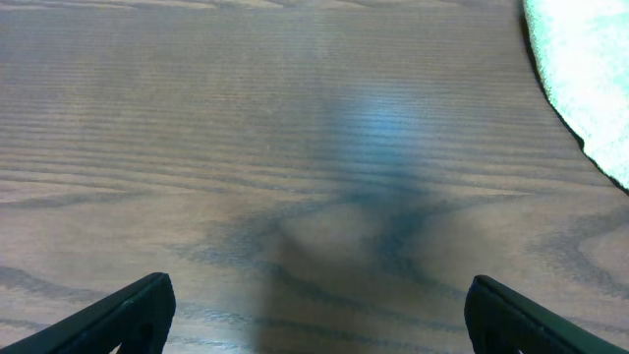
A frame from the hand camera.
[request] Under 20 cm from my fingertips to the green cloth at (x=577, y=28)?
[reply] No
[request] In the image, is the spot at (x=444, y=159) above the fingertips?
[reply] Yes
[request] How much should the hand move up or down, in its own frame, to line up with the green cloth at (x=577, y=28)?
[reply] 6.9 cm up
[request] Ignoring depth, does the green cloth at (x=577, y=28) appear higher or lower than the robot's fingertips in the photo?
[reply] Higher
